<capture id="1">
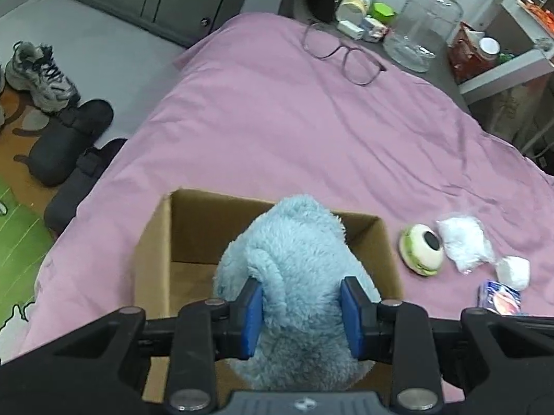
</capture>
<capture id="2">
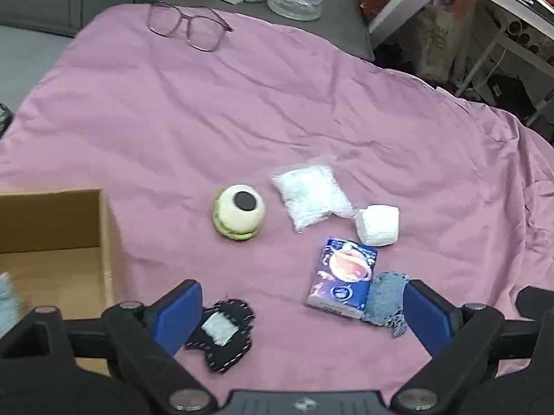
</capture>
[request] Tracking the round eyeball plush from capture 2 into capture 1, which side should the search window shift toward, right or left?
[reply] right
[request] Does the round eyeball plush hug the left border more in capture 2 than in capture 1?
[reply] yes
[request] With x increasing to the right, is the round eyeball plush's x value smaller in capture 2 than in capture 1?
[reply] yes
